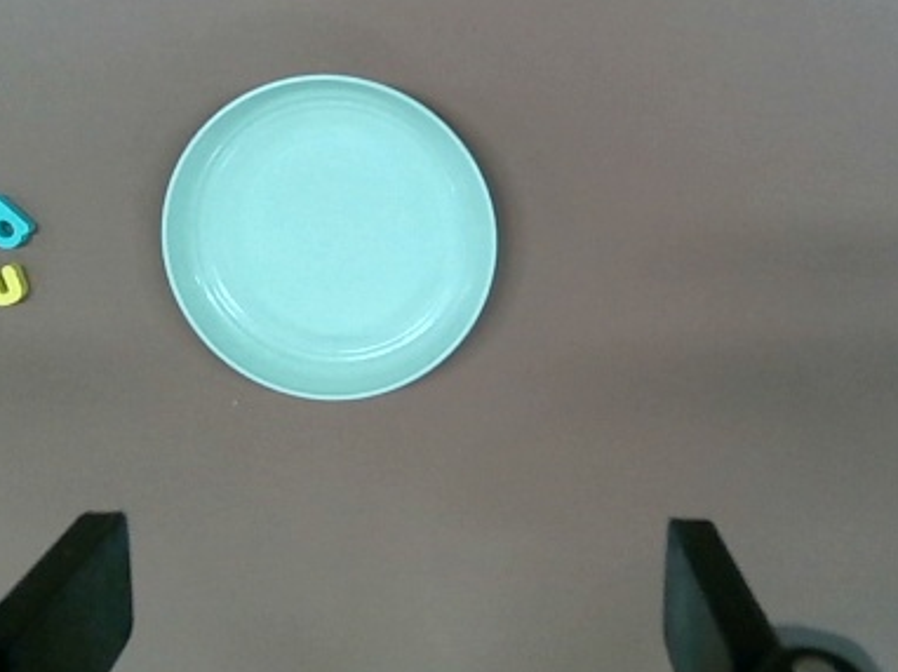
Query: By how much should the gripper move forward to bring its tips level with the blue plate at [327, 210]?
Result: 39.6 centimeters
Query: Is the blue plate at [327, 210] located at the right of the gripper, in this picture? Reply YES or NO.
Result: NO
